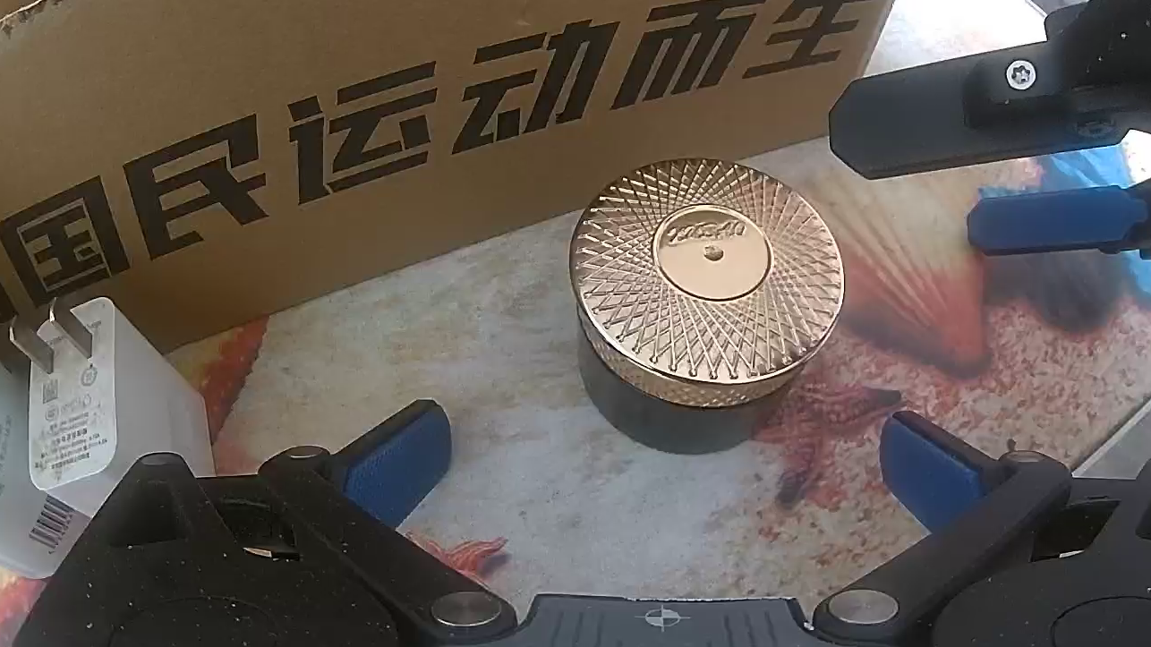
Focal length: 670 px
How wide does the hand have to open to take the gold-lidded jar at [705, 275]?
A. 1.1 inches B. 2.1 inches
B
Guess how far the cardboard box at [422, 53] is from the lens.
A. 4.9 inches B. 2.3 inches C. 10.1 inches
A
